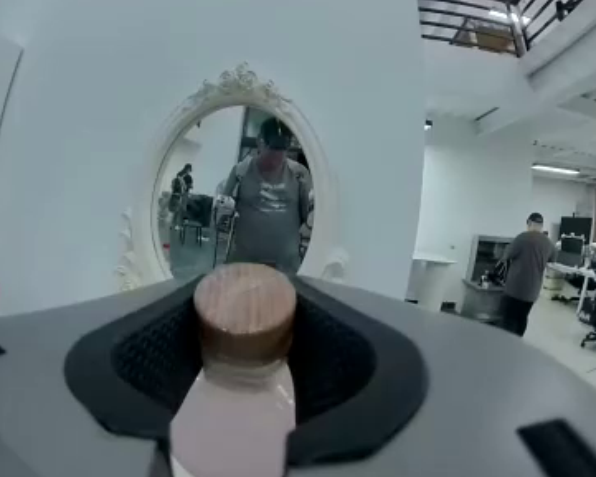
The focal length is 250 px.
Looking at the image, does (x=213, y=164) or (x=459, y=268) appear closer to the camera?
(x=213, y=164)

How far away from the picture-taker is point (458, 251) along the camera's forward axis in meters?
3.097

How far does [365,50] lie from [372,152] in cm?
26.2

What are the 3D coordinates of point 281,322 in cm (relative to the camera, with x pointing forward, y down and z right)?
(9.8, 3.2, -0.6)

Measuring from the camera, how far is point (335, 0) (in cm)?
47.2

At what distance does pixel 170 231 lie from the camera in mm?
675

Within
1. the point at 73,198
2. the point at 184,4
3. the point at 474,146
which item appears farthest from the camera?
the point at 474,146

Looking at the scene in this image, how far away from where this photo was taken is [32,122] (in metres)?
0.523

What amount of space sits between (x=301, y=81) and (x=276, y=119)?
111mm

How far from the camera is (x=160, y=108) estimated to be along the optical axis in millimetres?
544

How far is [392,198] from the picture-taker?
1.871ft

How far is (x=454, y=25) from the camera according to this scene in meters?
1.722

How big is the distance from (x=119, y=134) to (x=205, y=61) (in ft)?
1.097

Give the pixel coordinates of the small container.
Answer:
[225,421]

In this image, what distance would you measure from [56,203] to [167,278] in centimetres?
46.3

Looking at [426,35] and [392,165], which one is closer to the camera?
[392,165]

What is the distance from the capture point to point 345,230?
0.578 metres

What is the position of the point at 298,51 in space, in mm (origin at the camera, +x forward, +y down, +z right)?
(497, -445, 17)
